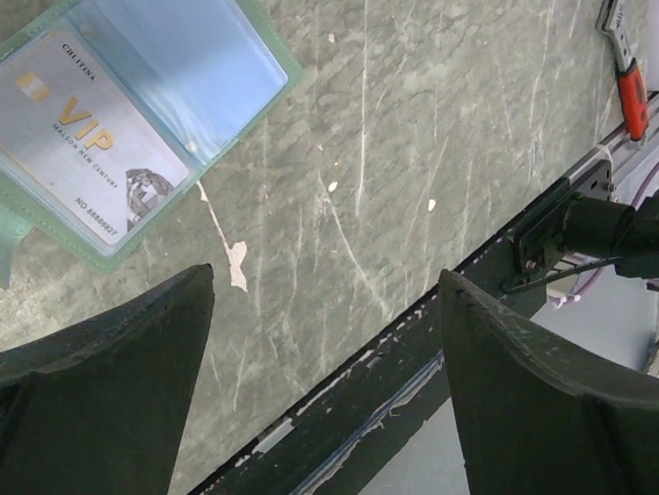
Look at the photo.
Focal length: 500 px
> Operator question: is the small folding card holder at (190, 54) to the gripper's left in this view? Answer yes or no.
Yes.
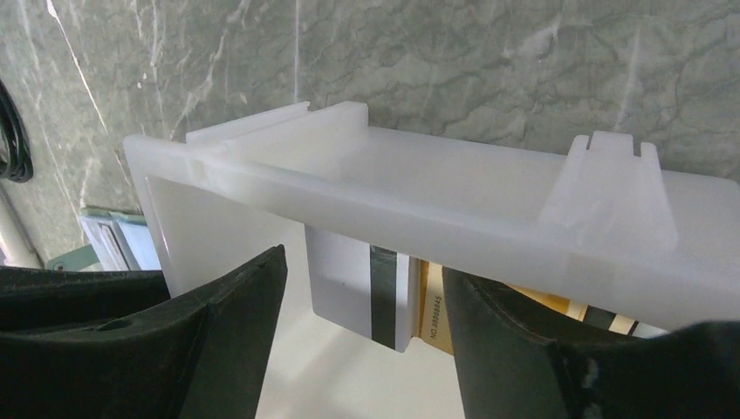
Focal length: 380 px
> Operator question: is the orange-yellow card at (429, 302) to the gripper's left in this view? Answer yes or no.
No.
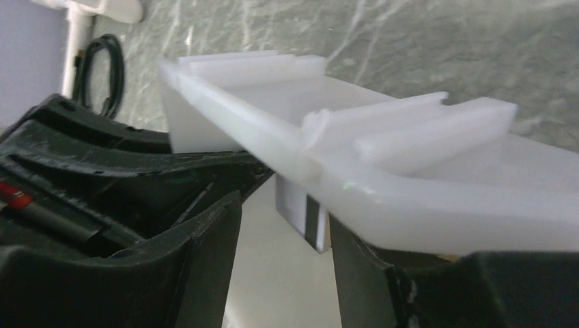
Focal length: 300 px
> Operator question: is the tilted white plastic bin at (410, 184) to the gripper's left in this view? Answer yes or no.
No.
